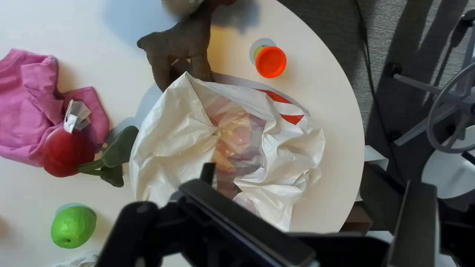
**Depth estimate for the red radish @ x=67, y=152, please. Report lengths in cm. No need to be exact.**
42 centimetres

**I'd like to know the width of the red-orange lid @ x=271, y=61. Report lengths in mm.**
51 millimetres

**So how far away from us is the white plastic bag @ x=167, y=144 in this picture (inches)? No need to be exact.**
17 inches

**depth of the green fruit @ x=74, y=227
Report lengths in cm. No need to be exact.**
54 centimetres

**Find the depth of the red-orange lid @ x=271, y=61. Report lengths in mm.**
454 millimetres

